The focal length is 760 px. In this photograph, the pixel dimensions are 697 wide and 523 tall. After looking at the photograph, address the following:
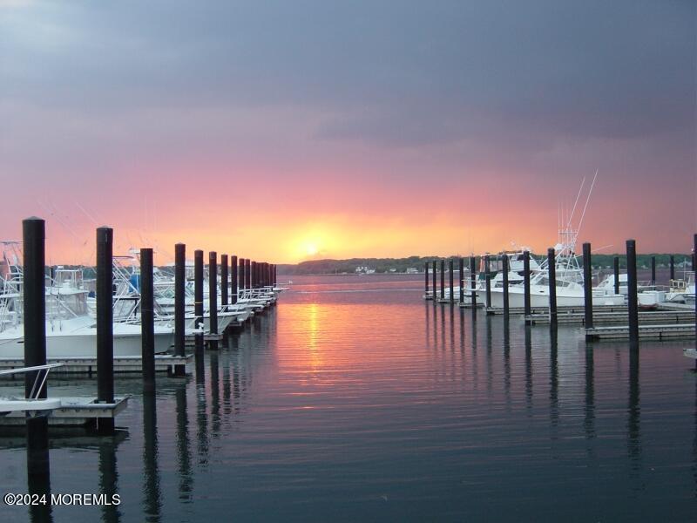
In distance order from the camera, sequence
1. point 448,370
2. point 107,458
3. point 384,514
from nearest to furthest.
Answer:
point 384,514, point 107,458, point 448,370

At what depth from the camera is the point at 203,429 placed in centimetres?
1384

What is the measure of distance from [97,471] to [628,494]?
24.3 ft

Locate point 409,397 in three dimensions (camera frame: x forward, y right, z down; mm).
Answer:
(16719, 1334, 2985)

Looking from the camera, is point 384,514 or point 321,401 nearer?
point 384,514

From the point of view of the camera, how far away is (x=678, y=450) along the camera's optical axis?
11.6m

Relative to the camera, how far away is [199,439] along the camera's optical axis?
13.0m

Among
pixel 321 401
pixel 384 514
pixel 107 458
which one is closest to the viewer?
pixel 384 514

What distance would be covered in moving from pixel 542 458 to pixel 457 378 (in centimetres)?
809

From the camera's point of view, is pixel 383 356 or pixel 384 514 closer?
pixel 384 514

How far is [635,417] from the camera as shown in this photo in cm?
1404

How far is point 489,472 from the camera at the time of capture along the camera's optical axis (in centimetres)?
1058

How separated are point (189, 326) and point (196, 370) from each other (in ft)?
22.6

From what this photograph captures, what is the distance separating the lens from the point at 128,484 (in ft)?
34.6

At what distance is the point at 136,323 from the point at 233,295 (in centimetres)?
1721

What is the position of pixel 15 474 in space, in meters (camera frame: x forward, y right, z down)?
(11.09, -4.87, 3.11)

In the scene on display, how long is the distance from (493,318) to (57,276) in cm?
2406

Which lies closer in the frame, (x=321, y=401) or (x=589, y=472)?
(x=589, y=472)

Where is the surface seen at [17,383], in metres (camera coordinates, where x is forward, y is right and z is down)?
(20.11, -8.76, 3.24)

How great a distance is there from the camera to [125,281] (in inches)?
1081

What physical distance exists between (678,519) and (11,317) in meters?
19.8

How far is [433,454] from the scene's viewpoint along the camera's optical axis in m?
11.6

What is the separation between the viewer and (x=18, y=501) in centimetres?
1001
